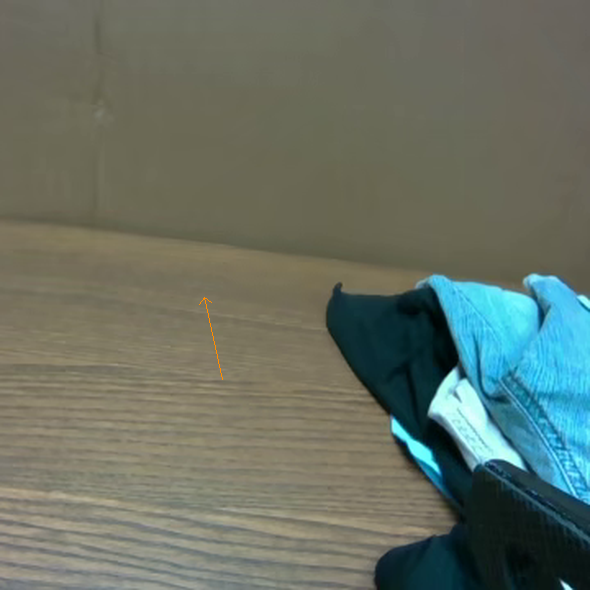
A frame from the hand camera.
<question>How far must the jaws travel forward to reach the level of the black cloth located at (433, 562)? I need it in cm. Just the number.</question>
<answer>11</answer>
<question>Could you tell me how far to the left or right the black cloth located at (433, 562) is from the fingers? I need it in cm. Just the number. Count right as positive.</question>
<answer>+11</answer>
